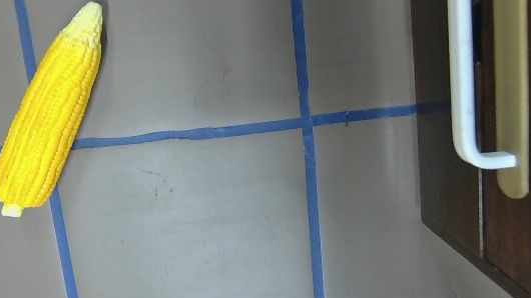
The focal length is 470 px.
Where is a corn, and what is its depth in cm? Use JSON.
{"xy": [46, 122], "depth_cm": 40.8}
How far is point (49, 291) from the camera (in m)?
0.499
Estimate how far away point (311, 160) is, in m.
0.465
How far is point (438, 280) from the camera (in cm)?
49.7
